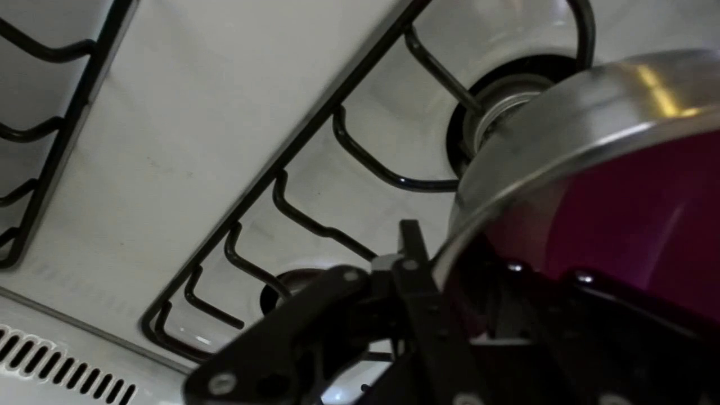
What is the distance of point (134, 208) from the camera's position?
0.937ft

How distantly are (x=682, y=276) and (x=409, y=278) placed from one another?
13.5 centimetres

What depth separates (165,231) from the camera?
298mm

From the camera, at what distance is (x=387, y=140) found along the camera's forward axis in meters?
0.27

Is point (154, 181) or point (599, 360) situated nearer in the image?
point (599, 360)

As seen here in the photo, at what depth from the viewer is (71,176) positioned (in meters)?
0.27

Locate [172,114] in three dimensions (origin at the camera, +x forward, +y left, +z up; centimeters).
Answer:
(24.2, 11.1, 5.2)

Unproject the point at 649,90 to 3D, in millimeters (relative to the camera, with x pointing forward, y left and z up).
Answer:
(106, -73, 29)

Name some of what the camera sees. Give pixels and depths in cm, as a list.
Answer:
- bowl (563,126): 11.5 cm

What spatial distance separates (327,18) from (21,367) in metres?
0.36

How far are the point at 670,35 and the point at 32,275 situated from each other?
469 millimetres

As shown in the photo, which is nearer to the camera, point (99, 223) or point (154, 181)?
point (154, 181)

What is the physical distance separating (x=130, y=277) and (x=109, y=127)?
0.444ft

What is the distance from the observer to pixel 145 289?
0.34m

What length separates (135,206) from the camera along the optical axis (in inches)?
11.19

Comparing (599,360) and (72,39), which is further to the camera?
(72,39)

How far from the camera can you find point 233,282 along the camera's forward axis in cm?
33.9

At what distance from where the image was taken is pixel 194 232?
0.30 m
